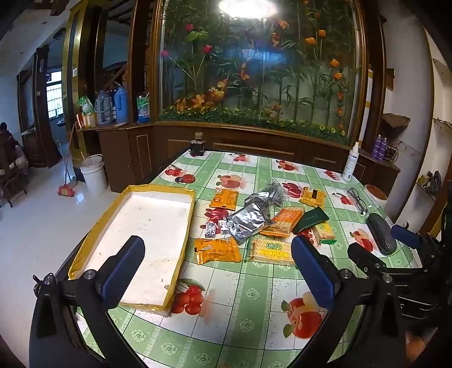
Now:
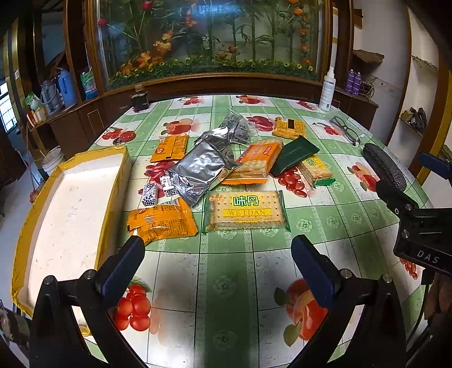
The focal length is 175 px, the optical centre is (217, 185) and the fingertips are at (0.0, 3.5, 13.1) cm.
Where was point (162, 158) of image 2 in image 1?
[218, 206]
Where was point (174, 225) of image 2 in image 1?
[227, 253]
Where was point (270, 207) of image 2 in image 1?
[288, 252]
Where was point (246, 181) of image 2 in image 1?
[276, 234]
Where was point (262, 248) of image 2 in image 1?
[278, 276]
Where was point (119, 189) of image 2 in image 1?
[189, 222]
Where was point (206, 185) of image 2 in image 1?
[251, 232]
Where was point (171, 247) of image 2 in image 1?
[222, 266]
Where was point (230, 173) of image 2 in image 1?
[267, 227]
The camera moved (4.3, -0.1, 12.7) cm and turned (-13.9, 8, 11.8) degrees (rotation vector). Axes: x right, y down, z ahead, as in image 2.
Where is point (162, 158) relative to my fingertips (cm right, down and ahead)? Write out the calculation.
Match in image 1: (218, 206)
Lens distortion: too large to triangulate
Estimated depth ≈ 29.7 cm
Right of the camera ≈ -9.8 cm
Down from the camera ≈ -4.8 cm
Offset = (right, down, depth) - fingertips = (-9.8, -4.8, 29.7) - (0.0, 3.5, 13.1) = (-9.8, -8.3, 16.6) cm
Would closing now pinch that exact spot? no
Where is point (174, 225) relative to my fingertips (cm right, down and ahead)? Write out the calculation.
Match in image 1: (227, 253)
Lens distortion: too large to triangulate
Estimated depth ≈ 19.4 cm
Right of the camera ≈ -5.0 cm
Down from the camera ≈ 4.6 cm
Offset = (right, down, depth) - fingertips = (-5.0, 4.6, 19.4) - (0.0, 3.5, 13.1) = (-5.0, 1.1, 6.3) cm
Would closing now pinch that exact spot? no
